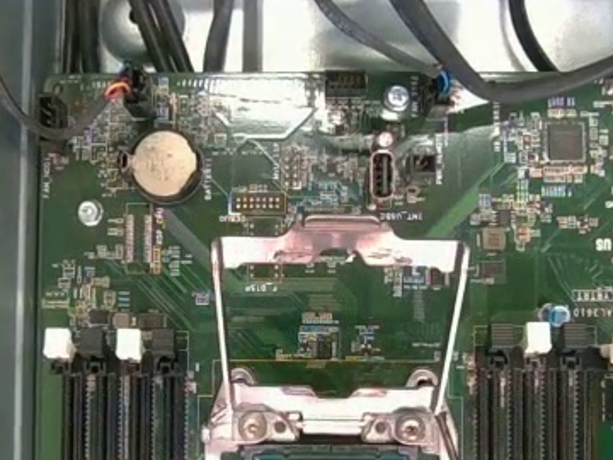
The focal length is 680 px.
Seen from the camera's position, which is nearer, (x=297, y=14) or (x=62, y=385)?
(x=62, y=385)

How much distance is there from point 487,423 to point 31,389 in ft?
0.451

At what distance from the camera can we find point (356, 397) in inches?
7.55

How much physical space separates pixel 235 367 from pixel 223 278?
27 mm

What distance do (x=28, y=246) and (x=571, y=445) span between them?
173 millimetres

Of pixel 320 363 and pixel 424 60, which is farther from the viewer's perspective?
pixel 424 60

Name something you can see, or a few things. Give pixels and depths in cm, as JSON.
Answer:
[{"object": "green motherboard", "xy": [527, 222], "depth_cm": 20.8}, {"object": "coin battery", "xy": [167, 167], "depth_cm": 20.5}, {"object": "cover", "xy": [339, 246], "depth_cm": 20.0}]

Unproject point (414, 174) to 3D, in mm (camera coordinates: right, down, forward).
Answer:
(32, -16, 205)

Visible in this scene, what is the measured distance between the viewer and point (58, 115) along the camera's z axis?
205mm

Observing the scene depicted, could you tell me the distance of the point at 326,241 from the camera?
0.201 meters

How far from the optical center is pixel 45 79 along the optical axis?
0.711 ft

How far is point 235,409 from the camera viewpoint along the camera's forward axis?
19.5 centimetres

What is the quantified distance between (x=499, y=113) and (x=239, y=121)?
0.263 feet

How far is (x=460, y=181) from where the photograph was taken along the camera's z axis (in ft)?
0.688

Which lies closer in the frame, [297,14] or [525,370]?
[525,370]

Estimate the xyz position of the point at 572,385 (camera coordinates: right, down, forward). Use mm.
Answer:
(79, 46, 196)

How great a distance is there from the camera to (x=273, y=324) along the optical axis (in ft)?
0.668

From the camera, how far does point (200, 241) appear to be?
0.681 ft
